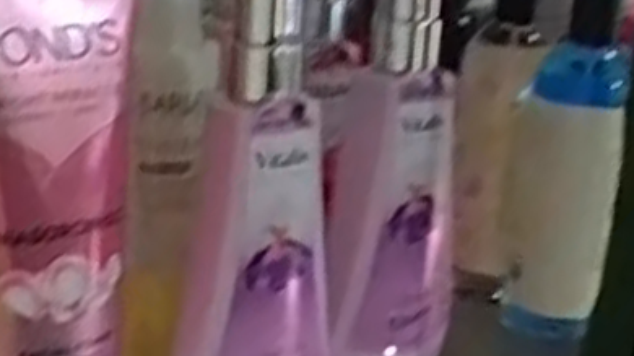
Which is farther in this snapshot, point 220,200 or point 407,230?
point 407,230

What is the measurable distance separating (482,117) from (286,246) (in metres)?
0.141

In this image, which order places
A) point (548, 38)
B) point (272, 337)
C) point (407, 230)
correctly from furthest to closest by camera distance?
point (548, 38) > point (407, 230) > point (272, 337)

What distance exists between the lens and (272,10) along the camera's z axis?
31.6 cm

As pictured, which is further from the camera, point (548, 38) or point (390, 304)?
point (548, 38)

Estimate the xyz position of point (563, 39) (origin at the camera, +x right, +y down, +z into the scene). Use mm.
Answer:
(96, -54, 429)

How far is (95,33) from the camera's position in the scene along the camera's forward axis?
29.5 centimetres

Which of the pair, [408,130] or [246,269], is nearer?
[246,269]

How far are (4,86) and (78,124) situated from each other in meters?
0.023

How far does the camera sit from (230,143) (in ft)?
1.043

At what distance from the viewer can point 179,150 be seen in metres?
0.361

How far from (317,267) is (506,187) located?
12.5cm

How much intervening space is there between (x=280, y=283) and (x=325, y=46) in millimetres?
108

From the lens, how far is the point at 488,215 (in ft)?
1.505

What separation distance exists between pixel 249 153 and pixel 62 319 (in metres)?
0.072

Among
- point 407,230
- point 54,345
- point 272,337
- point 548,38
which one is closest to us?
point 54,345

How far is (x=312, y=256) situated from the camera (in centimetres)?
34.2

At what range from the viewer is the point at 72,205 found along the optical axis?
1.039 feet

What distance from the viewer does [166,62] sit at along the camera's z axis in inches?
14.34

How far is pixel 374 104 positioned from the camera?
36.1 cm

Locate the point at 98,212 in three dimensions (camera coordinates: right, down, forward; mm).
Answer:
(-64, 10, 314)

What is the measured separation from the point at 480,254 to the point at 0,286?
0.793ft

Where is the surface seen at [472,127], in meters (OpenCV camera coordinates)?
(0.064, -0.021, 0.447)
